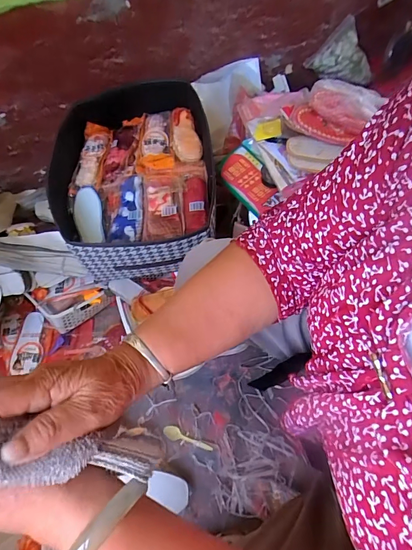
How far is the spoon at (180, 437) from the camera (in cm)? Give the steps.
Opposite edges: (164, 427), (213, 451)
Actual size across the line of sight ≈ 11.4 cm
Apparent size = √((213 - 164)² + (451 - 427)²) = 55 px
Focal length ≈ 350 px
Distance = focal length × actual size / apparent size = 350 × 11.4 / 55 = 72.5 cm
